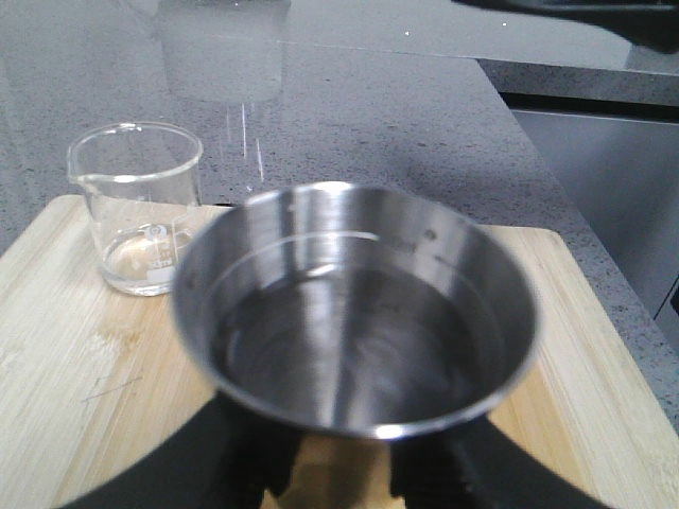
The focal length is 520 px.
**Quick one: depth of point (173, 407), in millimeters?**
~180 millimeters

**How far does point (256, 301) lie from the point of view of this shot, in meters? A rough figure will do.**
~0.08 meters

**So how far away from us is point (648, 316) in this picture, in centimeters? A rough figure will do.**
~27 centimeters

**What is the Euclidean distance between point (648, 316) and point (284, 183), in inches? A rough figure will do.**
~9 inches

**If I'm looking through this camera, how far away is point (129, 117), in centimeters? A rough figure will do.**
~42 centimeters

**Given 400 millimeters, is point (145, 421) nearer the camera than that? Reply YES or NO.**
YES

